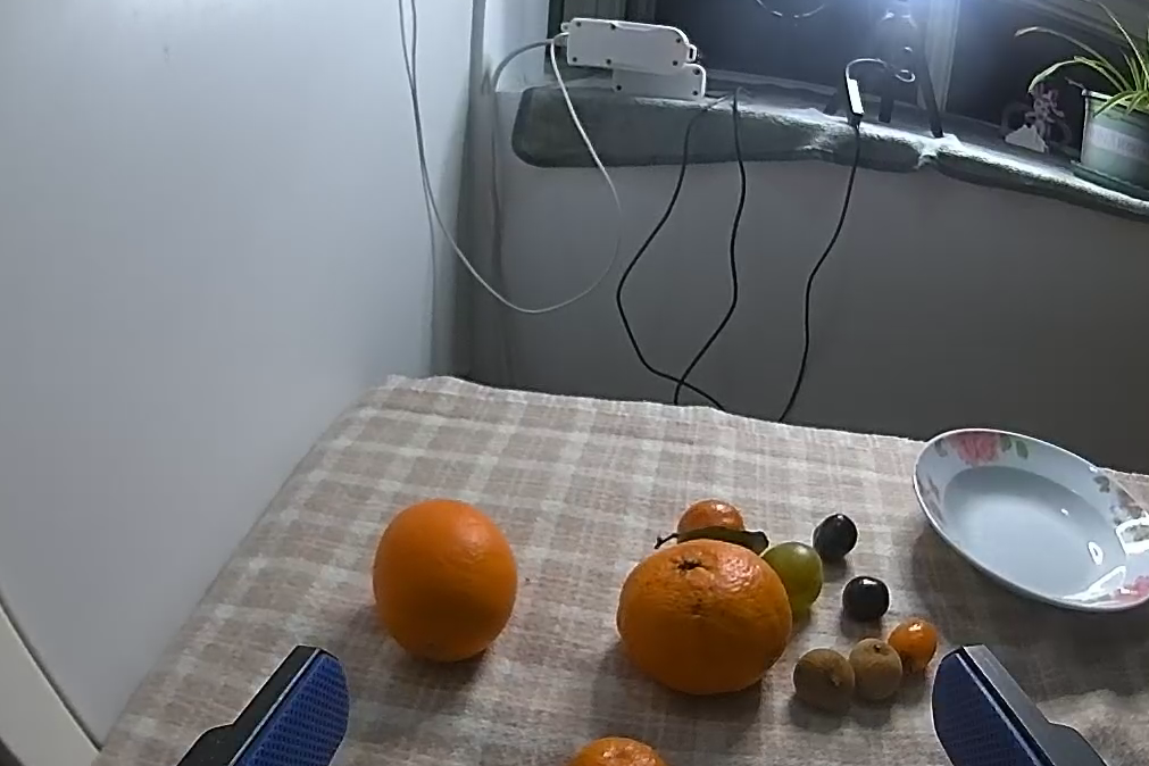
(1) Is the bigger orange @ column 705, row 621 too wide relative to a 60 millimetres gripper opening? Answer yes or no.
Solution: Yes
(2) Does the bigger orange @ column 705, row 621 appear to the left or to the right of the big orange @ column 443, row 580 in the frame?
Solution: right
